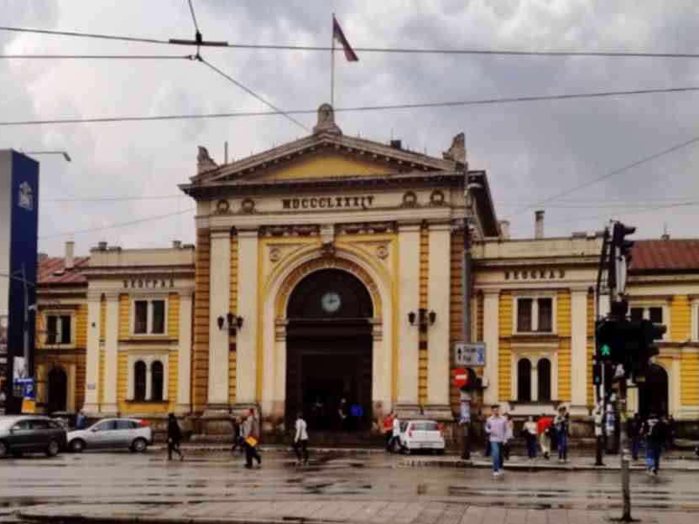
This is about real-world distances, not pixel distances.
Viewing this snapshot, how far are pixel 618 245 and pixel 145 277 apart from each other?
46801 millimetres

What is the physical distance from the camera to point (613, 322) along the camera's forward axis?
64.5ft

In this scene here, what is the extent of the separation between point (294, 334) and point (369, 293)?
4.23 meters

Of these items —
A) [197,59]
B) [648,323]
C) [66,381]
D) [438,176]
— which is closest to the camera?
[648,323]

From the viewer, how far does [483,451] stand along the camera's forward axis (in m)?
50.8

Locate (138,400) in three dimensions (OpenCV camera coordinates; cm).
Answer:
(-1104, 723, 6560)

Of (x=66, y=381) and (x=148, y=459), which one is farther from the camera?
(x=66, y=381)

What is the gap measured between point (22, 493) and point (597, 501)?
38.4ft

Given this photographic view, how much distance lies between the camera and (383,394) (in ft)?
198

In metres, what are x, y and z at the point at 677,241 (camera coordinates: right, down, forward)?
(18.31, -1.12, 70.40)

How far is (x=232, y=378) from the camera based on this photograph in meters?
61.9

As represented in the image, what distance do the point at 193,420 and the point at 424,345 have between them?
12241mm

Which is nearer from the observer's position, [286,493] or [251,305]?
[286,493]

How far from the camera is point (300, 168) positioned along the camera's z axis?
6208 centimetres

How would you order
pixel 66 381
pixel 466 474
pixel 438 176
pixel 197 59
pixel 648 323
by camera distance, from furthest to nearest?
pixel 66 381 → pixel 438 176 → pixel 466 474 → pixel 197 59 → pixel 648 323

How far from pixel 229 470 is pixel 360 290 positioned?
86.9 feet

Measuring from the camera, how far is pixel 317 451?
52.6 m

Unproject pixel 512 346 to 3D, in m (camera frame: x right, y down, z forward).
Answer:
(8.02, 4.18, 62.07)

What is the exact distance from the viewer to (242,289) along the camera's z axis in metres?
62.3

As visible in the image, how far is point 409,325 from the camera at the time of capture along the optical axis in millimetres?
60150

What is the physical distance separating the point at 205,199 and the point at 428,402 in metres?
15.3

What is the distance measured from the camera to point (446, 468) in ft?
125

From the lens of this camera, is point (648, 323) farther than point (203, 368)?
No
